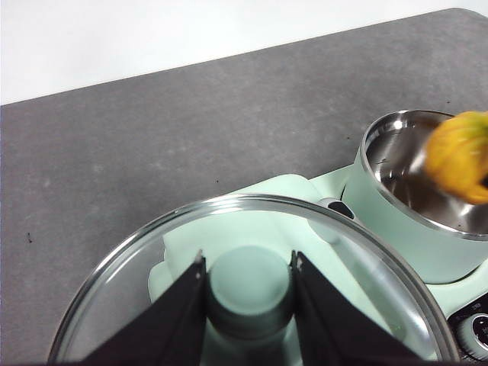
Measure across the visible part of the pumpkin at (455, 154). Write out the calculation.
Physical span ≈ 7.0 cm
Edge pixels: (455, 116), (455, 195)
Span in pixels = 195 - 116 = 79 px
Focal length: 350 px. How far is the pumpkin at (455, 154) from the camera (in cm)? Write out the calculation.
Depth = focal length × physical span / span in pixels = 350 × 7.0 / 79 = 31.0 cm
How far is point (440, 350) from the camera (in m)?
0.136
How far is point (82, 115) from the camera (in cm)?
54.6
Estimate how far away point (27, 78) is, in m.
0.538
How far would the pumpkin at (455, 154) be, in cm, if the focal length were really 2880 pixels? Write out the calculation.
Depth = focal length × physical span / span in pixels = 2880 × 7.0 / 79 = 255.2 cm
